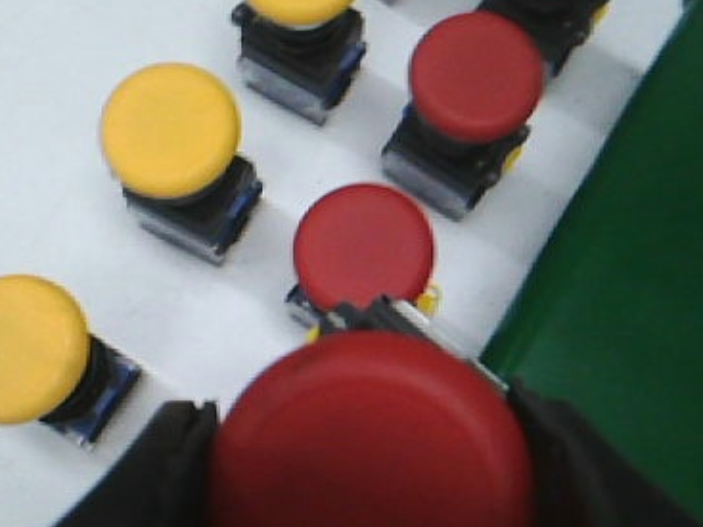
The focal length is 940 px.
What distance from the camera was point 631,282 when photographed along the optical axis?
0.253 meters

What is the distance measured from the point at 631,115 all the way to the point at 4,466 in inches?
8.76

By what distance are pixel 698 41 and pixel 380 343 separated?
0.200 metres

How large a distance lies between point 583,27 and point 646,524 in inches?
9.56

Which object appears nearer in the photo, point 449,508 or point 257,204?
point 449,508

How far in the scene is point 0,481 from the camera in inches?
11.96

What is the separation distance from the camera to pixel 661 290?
25.2 centimetres

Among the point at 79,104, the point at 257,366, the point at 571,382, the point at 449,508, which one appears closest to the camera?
the point at 449,508

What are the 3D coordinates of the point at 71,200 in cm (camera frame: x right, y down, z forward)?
(-9.7, -2.2, 32.7)

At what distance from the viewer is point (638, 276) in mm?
253

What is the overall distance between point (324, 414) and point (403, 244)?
14.3 centimetres

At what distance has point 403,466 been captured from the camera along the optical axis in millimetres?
106

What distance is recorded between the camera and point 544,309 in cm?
25.1

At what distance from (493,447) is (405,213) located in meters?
0.147

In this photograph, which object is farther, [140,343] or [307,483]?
[140,343]

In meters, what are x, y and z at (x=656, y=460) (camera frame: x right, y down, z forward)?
(0.078, 0.050, 0.241)

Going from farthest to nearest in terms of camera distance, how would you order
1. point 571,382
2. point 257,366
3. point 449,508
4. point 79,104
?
point 79,104 → point 257,366 → point 571,382 → point 449,508

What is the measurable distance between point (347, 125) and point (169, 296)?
87mm

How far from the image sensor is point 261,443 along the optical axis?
0.352 ft

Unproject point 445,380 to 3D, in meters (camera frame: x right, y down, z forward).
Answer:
(0.011, 0.014, 0.109)

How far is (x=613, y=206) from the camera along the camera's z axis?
25.8 centimetres

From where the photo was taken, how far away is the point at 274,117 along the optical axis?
0.336m

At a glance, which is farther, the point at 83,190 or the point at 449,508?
the point at 83,190
